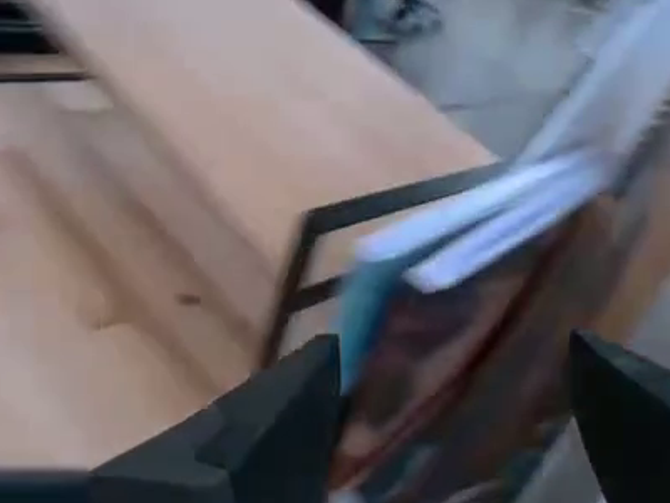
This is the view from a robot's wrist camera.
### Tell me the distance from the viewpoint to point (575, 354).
Approximately 0.10 metres

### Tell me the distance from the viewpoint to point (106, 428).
Approximately 0.30 metres

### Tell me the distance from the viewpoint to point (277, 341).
Approximately 0.21 metres

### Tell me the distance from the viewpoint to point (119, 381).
Approximately 0.32 metres

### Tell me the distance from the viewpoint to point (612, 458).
Approximately 0.08 metres

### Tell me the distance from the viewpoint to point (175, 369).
Approximately 0.33 metres

